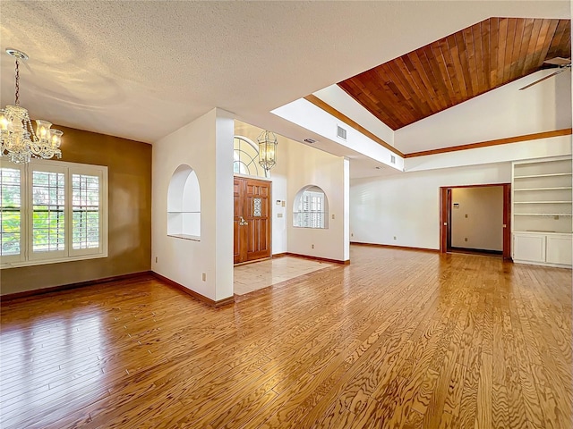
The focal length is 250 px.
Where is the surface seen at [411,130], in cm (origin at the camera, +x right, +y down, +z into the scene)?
(395, -264, 785)

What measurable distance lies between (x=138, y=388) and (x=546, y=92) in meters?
9.43

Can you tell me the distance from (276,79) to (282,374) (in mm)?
2690

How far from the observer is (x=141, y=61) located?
7.29 ft

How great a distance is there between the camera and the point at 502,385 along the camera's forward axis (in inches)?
71.2

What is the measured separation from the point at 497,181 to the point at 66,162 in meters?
9.76

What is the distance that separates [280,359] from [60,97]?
3.88m

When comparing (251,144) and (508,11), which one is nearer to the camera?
(508,11)

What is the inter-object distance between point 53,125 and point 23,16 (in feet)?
9.46

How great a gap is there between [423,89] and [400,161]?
243 cm

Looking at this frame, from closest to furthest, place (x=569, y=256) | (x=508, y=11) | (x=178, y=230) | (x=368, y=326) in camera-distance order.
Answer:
(x=508, y=11) → (x=368, y=326) → (x=178, y=230) → (x=569, y=256)

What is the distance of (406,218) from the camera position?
8.34 meters

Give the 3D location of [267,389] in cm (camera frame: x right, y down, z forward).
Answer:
(-14, 126, 179)

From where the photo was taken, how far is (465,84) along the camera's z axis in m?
6.06

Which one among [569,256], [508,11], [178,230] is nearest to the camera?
[508,11]

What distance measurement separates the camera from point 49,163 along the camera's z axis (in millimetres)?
3945

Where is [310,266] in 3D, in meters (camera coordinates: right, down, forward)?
(0.55, 1.22, 5.79)

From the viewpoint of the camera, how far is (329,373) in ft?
6.46

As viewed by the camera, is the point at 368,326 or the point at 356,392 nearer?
the point at 356,392

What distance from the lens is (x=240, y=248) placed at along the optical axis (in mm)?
6125

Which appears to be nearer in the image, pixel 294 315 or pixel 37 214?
pixel 294 315

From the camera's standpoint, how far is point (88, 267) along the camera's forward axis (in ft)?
14.2

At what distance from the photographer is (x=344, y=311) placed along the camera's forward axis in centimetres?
318
